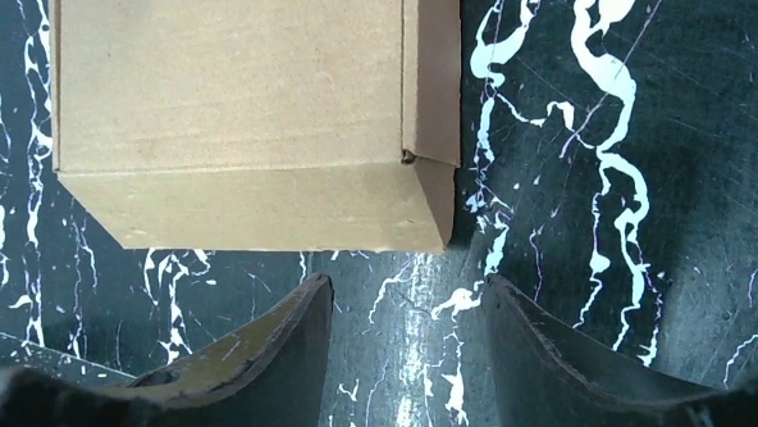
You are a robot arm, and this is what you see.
Q1. Q: how far are the fingertips from the box near x=258, y=76?
A1. 9.9 centimeters

